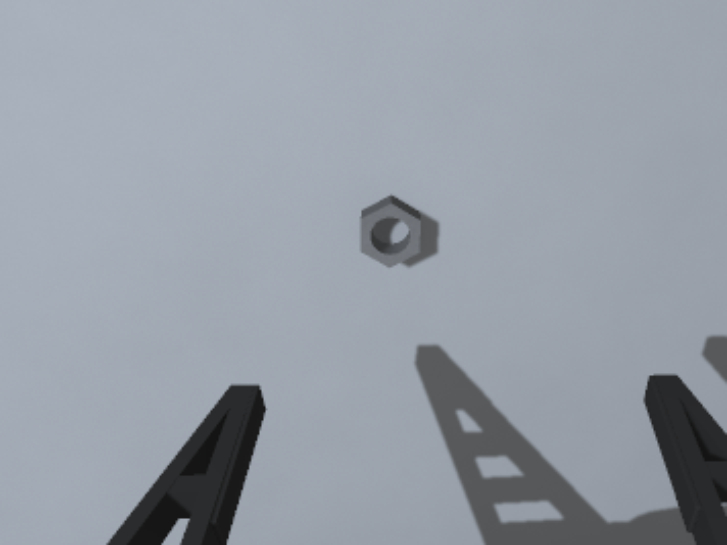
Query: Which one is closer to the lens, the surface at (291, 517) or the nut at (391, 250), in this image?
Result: The nut at (391, 250)
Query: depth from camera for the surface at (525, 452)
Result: 8.2 inches
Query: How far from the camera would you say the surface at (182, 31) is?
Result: 6.4 inches
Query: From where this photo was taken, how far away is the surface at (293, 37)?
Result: 6.3 inches
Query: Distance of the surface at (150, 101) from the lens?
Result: 6.7 inches
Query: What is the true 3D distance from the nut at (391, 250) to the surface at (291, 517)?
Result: 4.0 inches
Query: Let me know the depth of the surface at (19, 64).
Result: 6.6 inches
